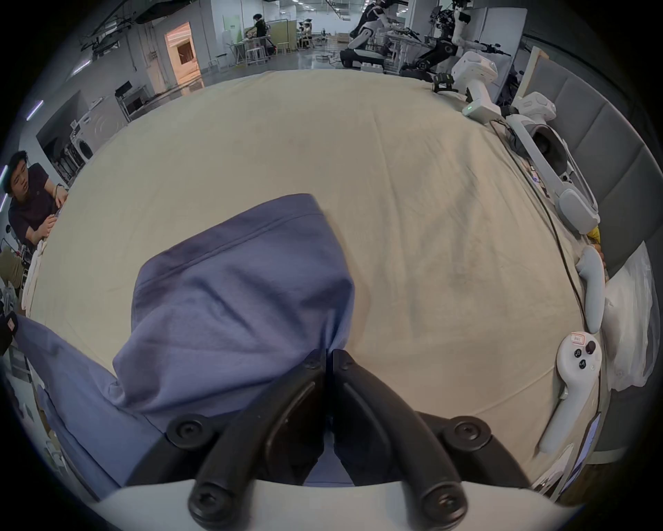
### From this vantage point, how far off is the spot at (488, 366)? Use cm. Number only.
9.6

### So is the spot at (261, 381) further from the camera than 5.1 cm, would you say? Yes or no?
Yes

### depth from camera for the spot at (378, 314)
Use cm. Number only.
11.3

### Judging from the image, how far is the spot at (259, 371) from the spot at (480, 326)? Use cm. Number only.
14.6

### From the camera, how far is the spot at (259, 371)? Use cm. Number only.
9.2

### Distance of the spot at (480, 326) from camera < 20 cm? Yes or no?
Yes

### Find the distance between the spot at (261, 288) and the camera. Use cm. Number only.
10.9

